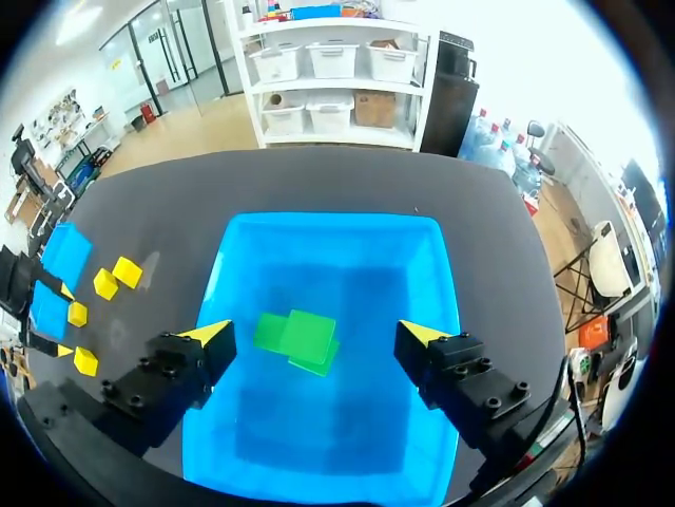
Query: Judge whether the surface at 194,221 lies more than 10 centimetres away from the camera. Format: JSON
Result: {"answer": true}
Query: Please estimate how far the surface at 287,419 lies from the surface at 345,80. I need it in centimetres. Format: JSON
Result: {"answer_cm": 138.9}
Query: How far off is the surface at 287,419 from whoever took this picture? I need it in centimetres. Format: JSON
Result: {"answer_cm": 14.5}
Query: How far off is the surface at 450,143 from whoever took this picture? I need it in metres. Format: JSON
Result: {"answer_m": 1.257}
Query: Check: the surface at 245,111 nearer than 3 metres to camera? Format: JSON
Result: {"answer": true}
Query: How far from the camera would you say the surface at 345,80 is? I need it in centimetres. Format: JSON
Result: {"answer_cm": 100.2}
